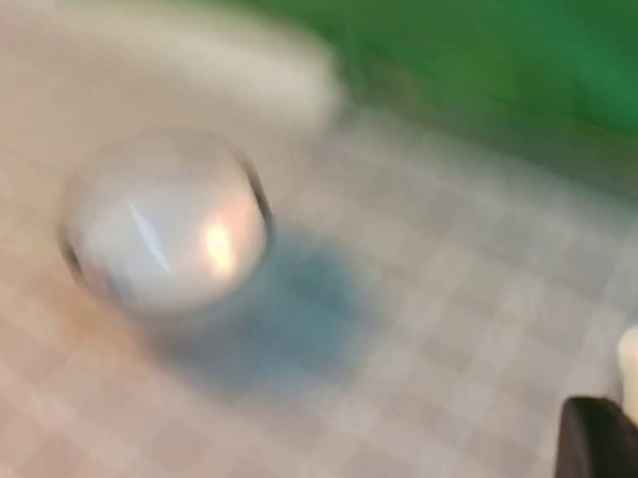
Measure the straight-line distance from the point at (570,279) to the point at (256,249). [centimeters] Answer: Best guess: 20.2 cm.
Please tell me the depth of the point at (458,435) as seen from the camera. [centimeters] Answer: Estimated at 40.5 cm.
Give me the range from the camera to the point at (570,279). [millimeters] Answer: The depth is 485 mm.
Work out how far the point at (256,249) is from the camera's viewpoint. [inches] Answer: It's roughly 18.4 in from the lens.
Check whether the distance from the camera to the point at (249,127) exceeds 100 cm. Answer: nope
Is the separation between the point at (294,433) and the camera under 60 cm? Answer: yep
